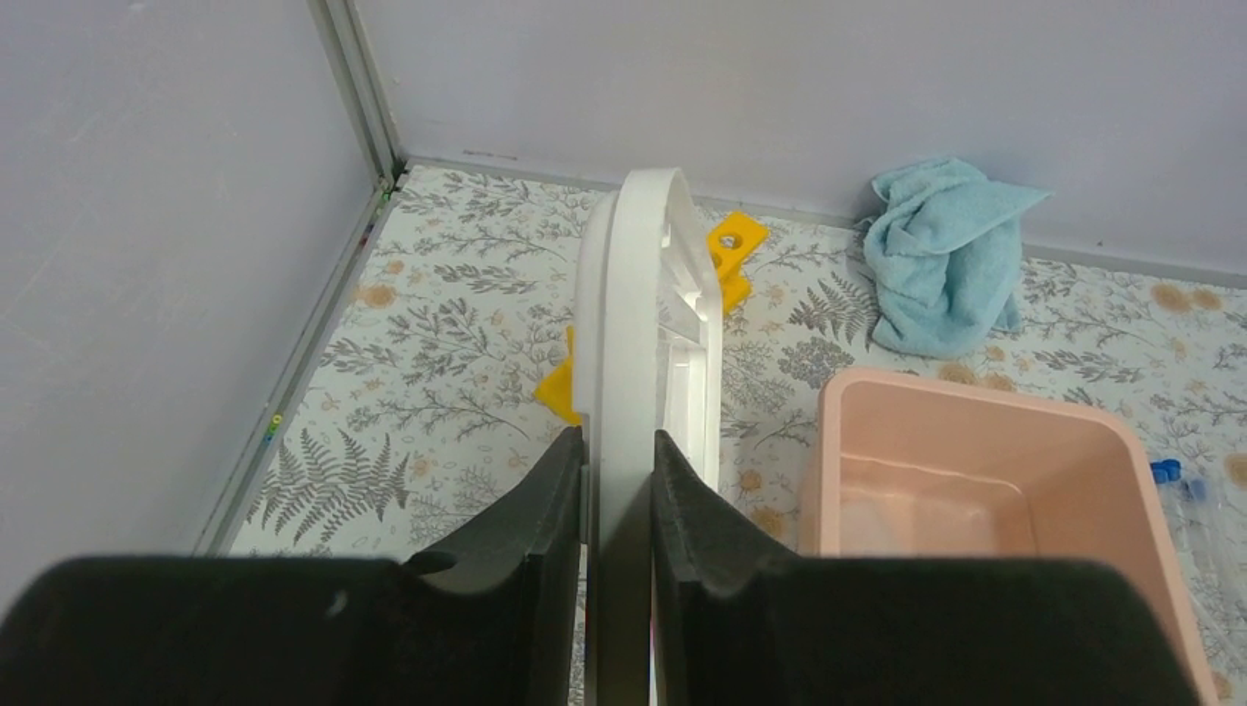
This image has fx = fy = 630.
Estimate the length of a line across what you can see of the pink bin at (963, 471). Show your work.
Physical size ≈ 22.1 cm
Edge pixels: (820, 432), (1177, 565)
Size in the image = √((1177 − 820)² + (565 − 432)²) = 381 px
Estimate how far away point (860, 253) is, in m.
0.687
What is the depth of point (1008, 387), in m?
0.605
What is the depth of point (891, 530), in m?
0.525
